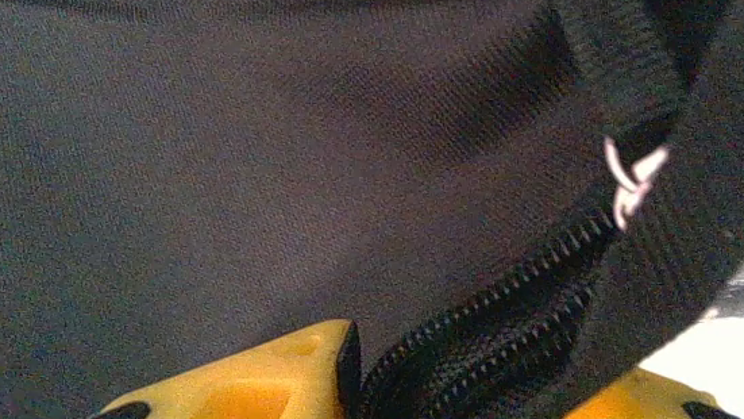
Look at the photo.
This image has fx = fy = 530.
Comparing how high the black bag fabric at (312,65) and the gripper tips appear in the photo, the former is higher.
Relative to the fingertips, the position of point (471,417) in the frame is lower.
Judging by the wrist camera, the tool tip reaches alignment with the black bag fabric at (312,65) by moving up.
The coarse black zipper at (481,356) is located 2.1 centimeters from the end effector's fingertips.
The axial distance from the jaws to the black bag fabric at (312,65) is 10.2 centimeters.
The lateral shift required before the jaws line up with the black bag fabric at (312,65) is 3.4 centimeters to the left.
